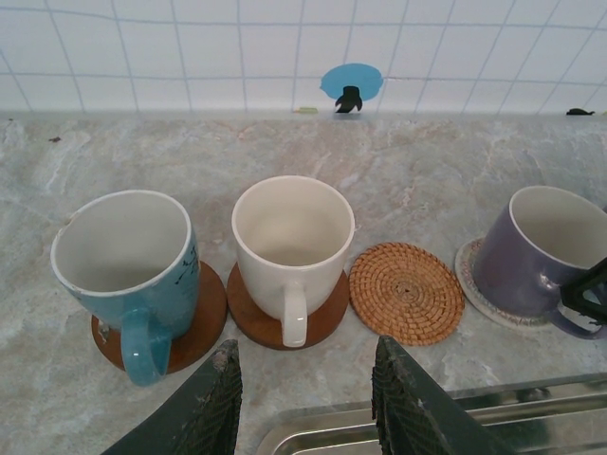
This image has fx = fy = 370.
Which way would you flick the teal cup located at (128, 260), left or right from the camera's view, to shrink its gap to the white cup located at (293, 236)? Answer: right
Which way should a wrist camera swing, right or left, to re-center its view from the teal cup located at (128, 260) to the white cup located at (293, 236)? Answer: right
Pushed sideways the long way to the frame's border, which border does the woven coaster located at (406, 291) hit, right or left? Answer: left
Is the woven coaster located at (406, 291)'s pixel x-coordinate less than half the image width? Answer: no
